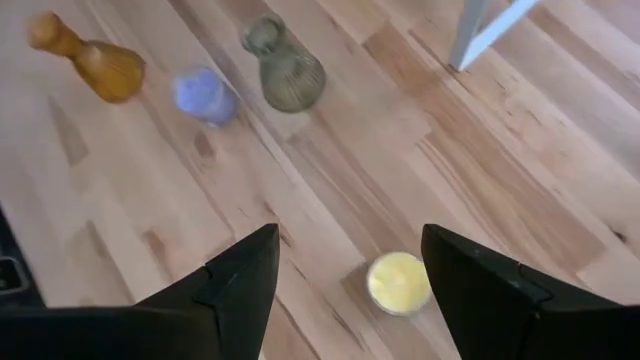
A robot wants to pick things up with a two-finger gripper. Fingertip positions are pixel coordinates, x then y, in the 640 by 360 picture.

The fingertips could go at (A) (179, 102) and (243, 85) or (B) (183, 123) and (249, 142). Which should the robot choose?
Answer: A

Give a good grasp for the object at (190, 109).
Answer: [[192, 128], [232, 75]]

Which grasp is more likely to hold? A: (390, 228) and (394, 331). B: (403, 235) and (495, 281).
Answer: A

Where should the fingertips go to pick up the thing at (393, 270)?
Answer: [[356, 281], [433, 278]]

